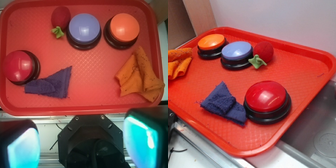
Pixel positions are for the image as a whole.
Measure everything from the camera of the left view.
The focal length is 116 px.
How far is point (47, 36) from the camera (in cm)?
29.5
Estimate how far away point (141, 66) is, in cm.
26.5
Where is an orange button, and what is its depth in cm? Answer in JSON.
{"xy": [124, 29], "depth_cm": 25.9}
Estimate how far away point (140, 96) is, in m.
0.285
